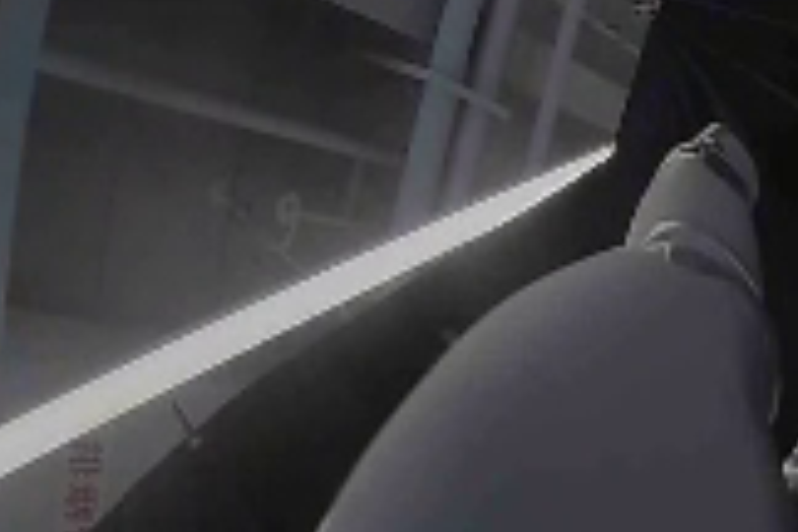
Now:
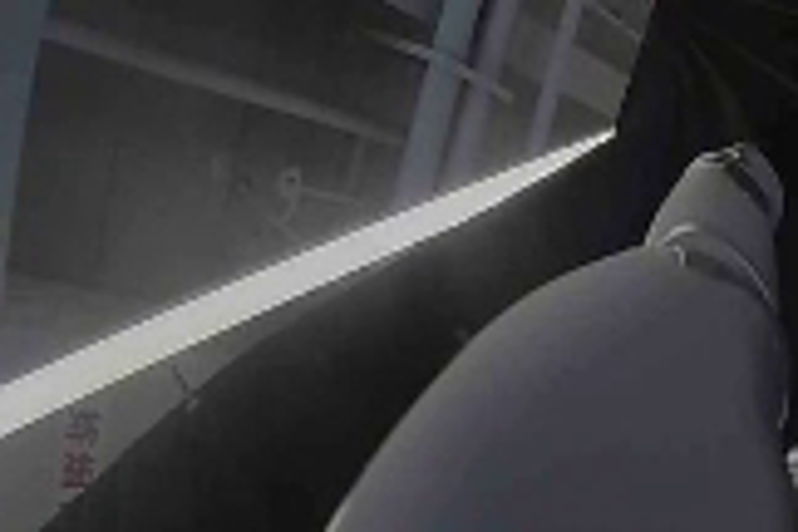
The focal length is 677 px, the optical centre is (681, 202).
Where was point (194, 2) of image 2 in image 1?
[189, 30]
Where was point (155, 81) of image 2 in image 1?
[151, 110]
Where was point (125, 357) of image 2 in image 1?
[127, 391]
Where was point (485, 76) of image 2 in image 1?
[482, 94]
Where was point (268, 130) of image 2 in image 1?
[266, 156]
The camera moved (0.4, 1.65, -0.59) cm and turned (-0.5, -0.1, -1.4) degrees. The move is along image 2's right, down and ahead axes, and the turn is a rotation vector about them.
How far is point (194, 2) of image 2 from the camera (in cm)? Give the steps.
In image 1: (189, 30)
Lens distortion: too large to triangulate
Depth: about 174.1 cm
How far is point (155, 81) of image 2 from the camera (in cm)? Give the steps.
In image 1: (151, 110)
Lens distortion: too large to triangulate
Depth: about 172.8 cm
